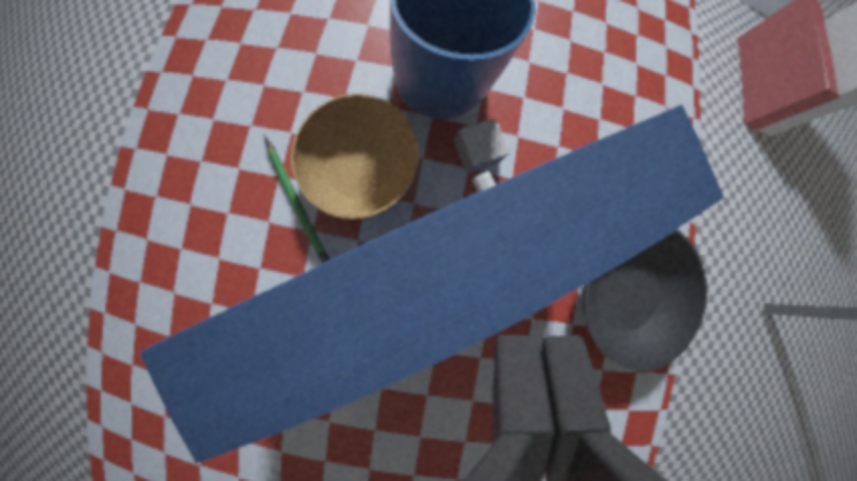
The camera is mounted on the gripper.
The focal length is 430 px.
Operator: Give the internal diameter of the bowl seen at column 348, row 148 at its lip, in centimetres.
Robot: 8.4
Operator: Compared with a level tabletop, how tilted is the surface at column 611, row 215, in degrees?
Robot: 0
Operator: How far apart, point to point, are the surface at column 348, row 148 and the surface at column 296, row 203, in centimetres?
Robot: 5.7
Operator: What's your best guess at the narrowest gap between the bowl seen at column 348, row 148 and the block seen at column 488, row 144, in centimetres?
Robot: 3.3
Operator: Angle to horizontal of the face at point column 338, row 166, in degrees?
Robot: 0
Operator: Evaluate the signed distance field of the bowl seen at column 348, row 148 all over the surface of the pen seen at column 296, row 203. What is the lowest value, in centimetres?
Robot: 1.8
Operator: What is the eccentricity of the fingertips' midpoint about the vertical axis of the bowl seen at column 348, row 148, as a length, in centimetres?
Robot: 12.1
